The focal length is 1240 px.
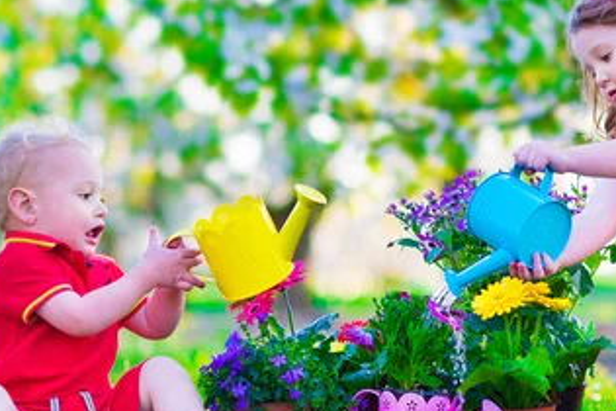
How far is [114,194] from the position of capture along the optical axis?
14.2m

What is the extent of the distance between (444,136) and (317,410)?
408 cm

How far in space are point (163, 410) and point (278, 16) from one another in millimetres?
4369

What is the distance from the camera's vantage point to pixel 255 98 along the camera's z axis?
7.16 meters

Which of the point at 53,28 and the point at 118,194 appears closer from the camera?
the point at 53,28

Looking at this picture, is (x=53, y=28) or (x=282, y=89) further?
(x=53, y=28)

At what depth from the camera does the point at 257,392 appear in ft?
10.5

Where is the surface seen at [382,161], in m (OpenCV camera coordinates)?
(0.48, -0.29, 8.08)

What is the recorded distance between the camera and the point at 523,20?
235 inches

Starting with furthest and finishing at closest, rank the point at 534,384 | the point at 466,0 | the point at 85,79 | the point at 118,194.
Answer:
the point at 118,194 > the point at 85,79 > the point at 466,0 > the point at 534,384

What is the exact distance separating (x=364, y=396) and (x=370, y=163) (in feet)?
14.2

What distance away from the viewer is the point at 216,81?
7128 mm

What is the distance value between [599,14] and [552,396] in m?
1.03

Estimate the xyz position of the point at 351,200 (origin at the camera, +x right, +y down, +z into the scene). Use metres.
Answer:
(0.36, -0.04, 10.40)

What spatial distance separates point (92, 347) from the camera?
134 inches

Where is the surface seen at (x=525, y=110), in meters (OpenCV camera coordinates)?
(1.23, -0.54, 6.95)

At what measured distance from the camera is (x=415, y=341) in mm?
3272

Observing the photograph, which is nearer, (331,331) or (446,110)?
(331,331)

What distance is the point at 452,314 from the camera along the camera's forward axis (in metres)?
3.29

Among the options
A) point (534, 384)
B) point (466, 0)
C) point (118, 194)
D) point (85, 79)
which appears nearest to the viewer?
point (534, 384)

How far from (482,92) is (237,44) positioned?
1494mm

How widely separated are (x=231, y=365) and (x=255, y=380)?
0.07 m

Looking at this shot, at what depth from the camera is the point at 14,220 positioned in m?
3.46
